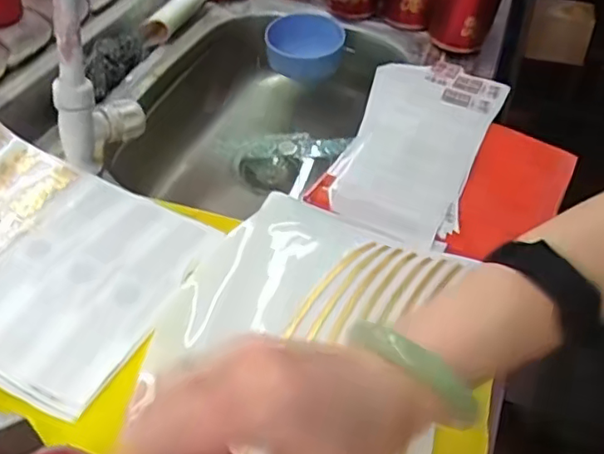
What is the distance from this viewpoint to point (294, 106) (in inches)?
32.53

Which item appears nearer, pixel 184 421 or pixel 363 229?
pixel 184 421

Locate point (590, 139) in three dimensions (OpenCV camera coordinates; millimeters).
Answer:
(819, -249, 1612)

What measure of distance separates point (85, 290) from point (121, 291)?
0.095 feet

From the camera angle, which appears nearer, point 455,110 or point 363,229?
point 363,229

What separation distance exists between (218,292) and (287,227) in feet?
0.317

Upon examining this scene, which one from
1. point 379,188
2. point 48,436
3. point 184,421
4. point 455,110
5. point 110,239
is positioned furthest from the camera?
point 455,110

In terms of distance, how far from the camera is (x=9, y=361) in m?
0.422

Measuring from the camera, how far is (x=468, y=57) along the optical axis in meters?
0.757

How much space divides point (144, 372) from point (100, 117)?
273 mm

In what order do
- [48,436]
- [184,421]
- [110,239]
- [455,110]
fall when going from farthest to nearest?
[455,110]
[110,239]
[48,436]
[184,421]

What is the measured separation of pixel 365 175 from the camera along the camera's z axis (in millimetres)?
565

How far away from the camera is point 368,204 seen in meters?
0.542

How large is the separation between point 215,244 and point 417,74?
0.367 m

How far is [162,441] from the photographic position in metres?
0.204

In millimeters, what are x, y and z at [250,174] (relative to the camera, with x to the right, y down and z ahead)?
(-67, -69, 746)

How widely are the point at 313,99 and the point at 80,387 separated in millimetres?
533

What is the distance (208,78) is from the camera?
96.1cm

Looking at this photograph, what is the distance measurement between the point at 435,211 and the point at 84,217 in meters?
0.325

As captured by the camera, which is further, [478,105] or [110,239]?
[478,105]

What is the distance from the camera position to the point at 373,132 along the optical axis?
60.4 centimetres

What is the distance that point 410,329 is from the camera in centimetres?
32.0

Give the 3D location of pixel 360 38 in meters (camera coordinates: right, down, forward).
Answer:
(0.084, -0.272, 0.818)
